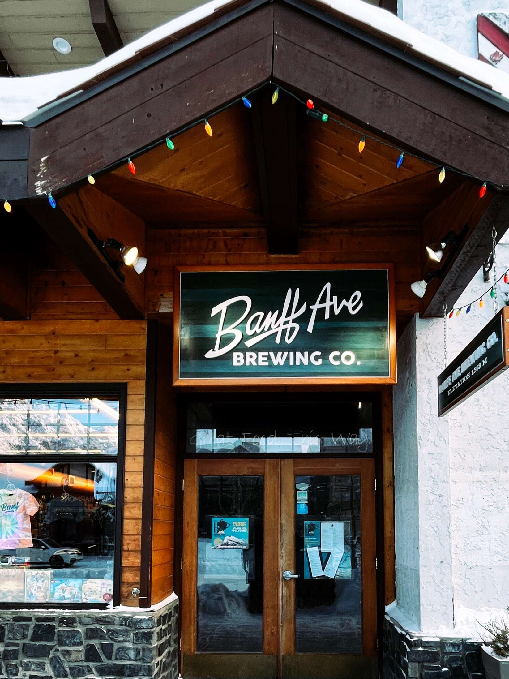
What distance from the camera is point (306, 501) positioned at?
6.85 metres

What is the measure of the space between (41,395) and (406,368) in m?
3.33

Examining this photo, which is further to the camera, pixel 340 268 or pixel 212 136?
pixel 340 268

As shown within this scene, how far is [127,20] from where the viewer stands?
7362 mm

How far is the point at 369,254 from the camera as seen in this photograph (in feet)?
19.6

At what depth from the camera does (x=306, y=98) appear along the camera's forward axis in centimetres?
400

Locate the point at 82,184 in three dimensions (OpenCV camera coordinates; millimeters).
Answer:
(-1024, -917, 4167)

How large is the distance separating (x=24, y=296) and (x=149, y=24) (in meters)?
3.27

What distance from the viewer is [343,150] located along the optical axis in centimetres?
473

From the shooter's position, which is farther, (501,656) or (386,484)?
(386,484)

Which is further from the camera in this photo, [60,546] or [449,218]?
[60,546]

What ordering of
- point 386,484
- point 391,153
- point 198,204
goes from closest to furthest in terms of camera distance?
point 391,153
point 198,204
point 386,484

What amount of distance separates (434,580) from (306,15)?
4.28m

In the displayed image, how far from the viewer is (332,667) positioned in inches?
255

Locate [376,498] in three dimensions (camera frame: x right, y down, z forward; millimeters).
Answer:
(1243, 1623, 6792)

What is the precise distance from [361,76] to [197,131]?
1155 mm

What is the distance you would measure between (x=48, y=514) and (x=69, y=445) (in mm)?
636

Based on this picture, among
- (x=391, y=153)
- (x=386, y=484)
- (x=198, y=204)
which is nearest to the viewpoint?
(x=391, y=153)

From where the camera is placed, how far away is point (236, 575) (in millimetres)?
6754

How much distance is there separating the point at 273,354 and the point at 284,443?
65.8 inches

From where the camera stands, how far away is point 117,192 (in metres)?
5.25

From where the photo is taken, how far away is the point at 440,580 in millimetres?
5452

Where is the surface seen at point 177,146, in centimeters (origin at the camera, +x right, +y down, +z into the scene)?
(-51, -128, 463)
